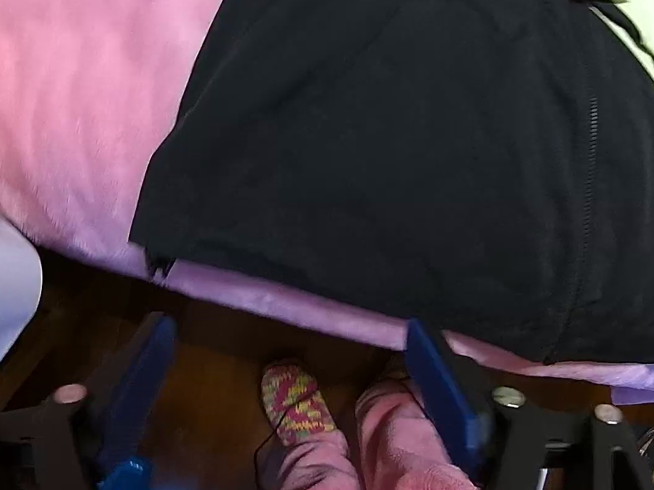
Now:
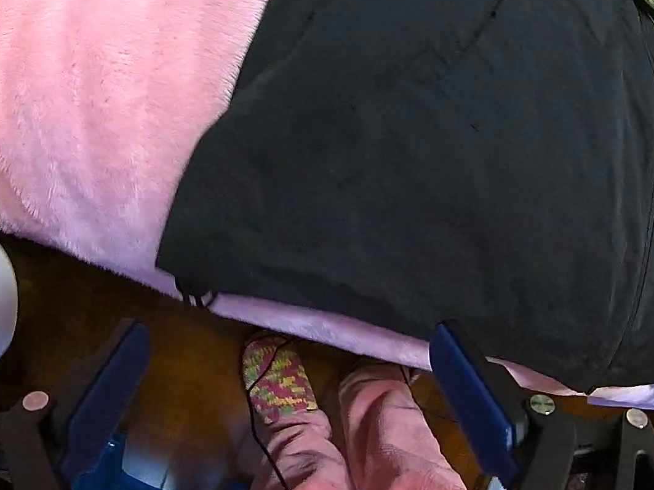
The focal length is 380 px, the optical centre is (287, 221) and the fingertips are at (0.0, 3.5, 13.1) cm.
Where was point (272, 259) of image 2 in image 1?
[204, 234]
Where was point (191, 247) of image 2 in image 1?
[153, 233]
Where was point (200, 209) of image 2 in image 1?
[156, 204]
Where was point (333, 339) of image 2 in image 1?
[278, 311]
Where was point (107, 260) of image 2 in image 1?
[108, 255]
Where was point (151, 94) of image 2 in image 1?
[125, 133]
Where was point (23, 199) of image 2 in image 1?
[48, 212]
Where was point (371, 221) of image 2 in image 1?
[274, 206]
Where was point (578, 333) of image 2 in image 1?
[510, 300]
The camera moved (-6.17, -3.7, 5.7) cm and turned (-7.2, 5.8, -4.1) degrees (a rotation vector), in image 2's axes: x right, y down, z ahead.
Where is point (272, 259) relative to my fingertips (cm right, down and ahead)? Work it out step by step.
In image 1: (204, 234)
Lens distortion: small
Without the rotation = (204, 234) rotated by (7.2, -5.8, 4.1) degrees = (163, 178)
Shift in x = 163 - 272 = -109 px
Pixels from centre = 163 - 287 = -124 px
Depth = (focal length * move right - pixels from centre * move ahead) / shift = (380 * (-6.17) - (-124) * 5.7) / (-109) = (-2344.6 - (-706.8)) / (-109) = -1637.8 / (-109) = 15.0 cm
Right of the camera = (x - centre x) * depth / focal length = (272 - 287) * 15.0 / 380 = -0.6 cm
Down from the camera = (y - centre y) * depth / focal length = (259 - 221) * 15.0 / 380 = 1.5 cm
Offset = (right, down, depth) - fingertips = (-0.6, 1.5, 15.0) - (0.0, 3.5, 13.1) = (-0.6, -2.0, 1.9) cm
Between the fingers? no
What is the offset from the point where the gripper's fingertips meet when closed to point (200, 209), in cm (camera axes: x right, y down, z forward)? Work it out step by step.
In image 1: (156, 204)
Lens distortion: small
Without the rotation = (156, 204) rotated by (7.2, -5.8, 4.1) degrees = (112, 143)
Shift in x = 112 - 200 = -88 px
Pixels from centre = 112 - 287 = -175 px
Depth = (focal length * move right - pixels from centre * move ahead) / shift = (380 * (-6.17) - (-175) * 5.7) / (-88) = (-2344.6 - (-997.5)) / (-88) = -1347.1 / (-88) = 15.3 cm
Right of the camera = (x - centre x) * depth / focal length = (200 - 287) * 15.3 / 380 = -3.5 cm
Down from the camera = (y - centre y) * depth / focal length = (209 - 221) * 15.3 / 380 = -0.5 cm
Offset = (right, down, depth) - fingertips = (-3.5, -0.5, 15.3) - (0.0, 3.5, 13.1) = (-3.5, -4.0, 2.2) cm
Between the fingers? no
